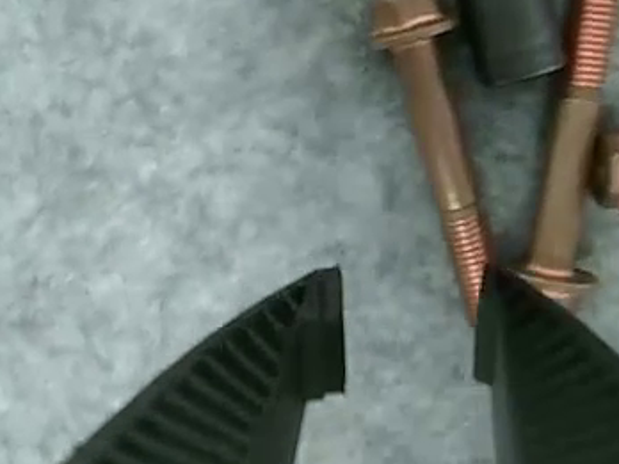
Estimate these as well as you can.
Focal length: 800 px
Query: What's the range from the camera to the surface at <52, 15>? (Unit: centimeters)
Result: 17.3 cm
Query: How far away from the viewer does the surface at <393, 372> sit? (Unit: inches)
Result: 7.3 in
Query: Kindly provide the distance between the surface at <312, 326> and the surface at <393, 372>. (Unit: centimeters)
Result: 7.1 cm
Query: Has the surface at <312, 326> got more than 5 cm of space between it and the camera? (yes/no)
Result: yes
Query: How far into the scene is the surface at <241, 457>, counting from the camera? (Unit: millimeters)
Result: 94 mm
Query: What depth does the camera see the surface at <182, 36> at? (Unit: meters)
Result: 0.171 m
